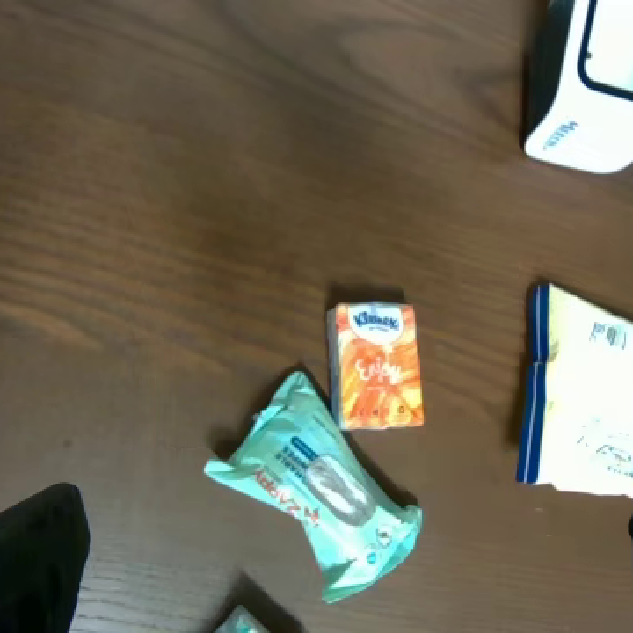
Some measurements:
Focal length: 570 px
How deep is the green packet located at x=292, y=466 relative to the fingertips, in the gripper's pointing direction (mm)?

170

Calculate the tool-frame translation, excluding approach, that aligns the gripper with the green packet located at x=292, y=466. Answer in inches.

left: 1.3, then down: 5.3

